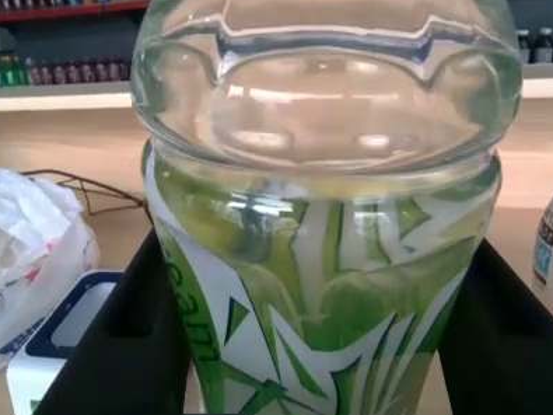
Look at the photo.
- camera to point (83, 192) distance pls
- Roughly 77.5 centimeters from the viewpoint.
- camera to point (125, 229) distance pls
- Roughly 63.3 centimeters from the viewpoint.
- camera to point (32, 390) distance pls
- Roughly 28.7 centimeters from the viewpoint.
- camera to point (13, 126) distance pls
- Roughly 79.5 centimeters from the viewpoint.
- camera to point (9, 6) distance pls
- Roughly 196.6 centimeters from the viewpoint.
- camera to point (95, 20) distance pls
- Roughly 215.1 centimeters from the viewpoint.
